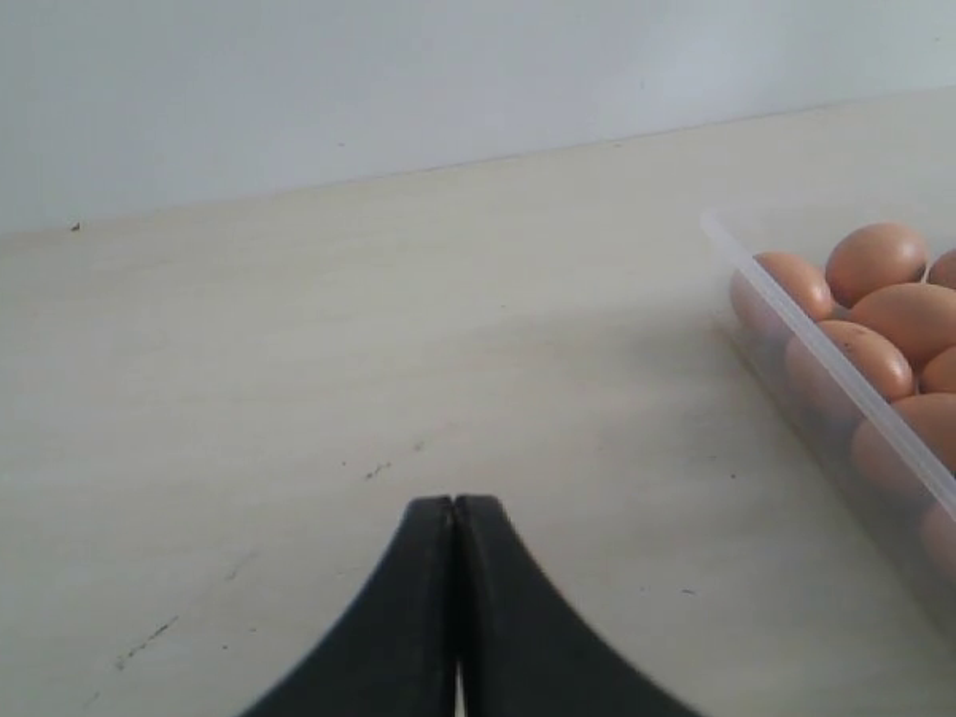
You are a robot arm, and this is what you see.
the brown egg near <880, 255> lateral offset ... 8.2 inches to the right.
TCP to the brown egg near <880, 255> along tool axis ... 10.6 inches.
